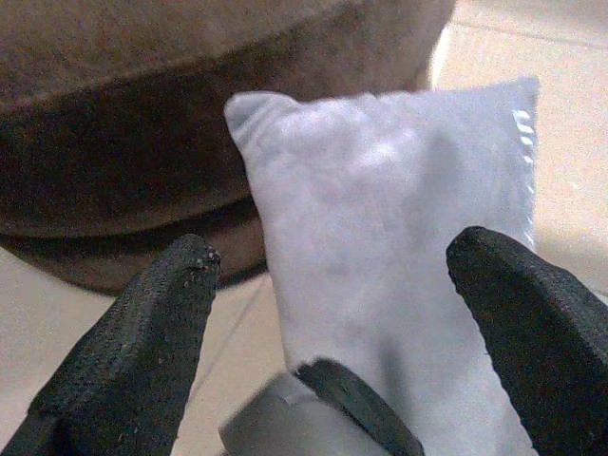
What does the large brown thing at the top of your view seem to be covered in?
Soft, suede-like fabric
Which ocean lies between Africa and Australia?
The Indian Ocean lies between Africa and Australia.
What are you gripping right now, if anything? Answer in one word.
Nothing
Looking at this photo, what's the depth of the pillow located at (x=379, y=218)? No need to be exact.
25 cm
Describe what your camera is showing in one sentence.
A pale, pillow-like object lies on a light-coloured floor beside a brown padded piece of furniture, with two dark gripper fingers in the foreground.
